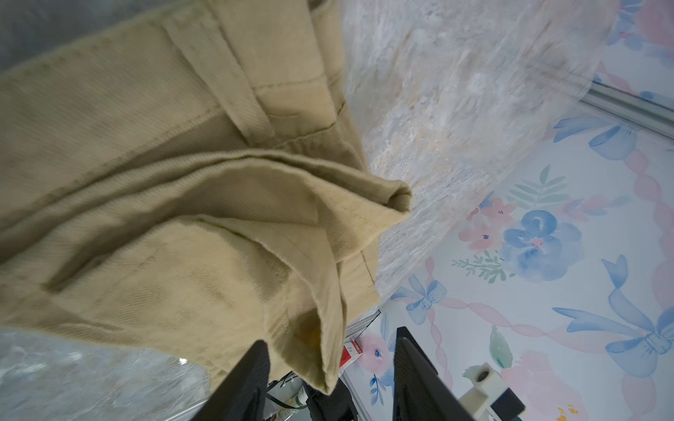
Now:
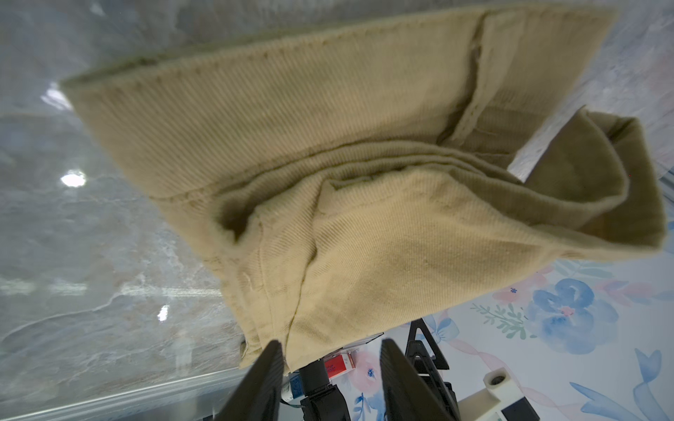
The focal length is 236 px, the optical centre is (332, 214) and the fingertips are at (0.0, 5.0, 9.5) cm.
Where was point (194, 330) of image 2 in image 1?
[138, 373]
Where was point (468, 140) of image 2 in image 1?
[278, 128]
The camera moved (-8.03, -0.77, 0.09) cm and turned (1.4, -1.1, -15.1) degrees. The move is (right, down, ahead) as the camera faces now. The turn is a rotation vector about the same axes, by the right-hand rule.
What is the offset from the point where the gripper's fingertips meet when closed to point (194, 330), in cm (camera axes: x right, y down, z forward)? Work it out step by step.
Match in image 1: (138, 373)
Lens distortion: small
Without the rotation = (138, 373) rotated by (-1.4, 1.1, 15.1) degrees = (108, 323)
Disparity in x = 108 − 194 = -86 px
Pixels from centre = 108 − 332 = -224 px
Depth = (focal length × move right − pixels from centre × move ahead) / disparity = (236 × (-8.03) − (-224) × 0.09) / (-86) = (-1895.08 − (-20.16)) / (-86) = -1874.92 / (-86) = 21.8 cm
Right of the camera ≈ -12.7 cm
Down from the camera ≈ 10.1 cm
Offset = (right, down, depth) − fingertips = (-12.7, 10.1, 21.8) − (0.0, 5.0, 9.5) = (-12.7, 5.1, 12.3) cm
Would the fingertips close on that exact spot? no
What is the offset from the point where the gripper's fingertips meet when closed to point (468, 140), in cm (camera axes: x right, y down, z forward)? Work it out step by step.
Match in image 1: (278, 128)
Lens distortion: small
Without the rotation = (278, 128) rotated by (-1.4, 1.1, 15.1) degrees = (306, 124)
Disparity in x = 306 − 468 = -162 px
Pixels from centre = 306 − 332 = -26 px
Depth = (focal length × move right − pixels from centre × move ahead) / disparity = (236 × (-8.03) − (-26) × 0.09) / (-162) = (-1895.08 − (-2.34)) / (-162) = -1892.74 / (-162) = 11.7 cm
Right of the camera ≈ 6.8 cm
Down from the camera ≈ -3.4 cm
Offset = (right, down, depth) − fingertips = (6.8, -3.4, 11.7) − (0.0, 5.0, 9.5) = (6.8, -8.4, 2.2) cm
Would the fingertips close on that exact spot? no
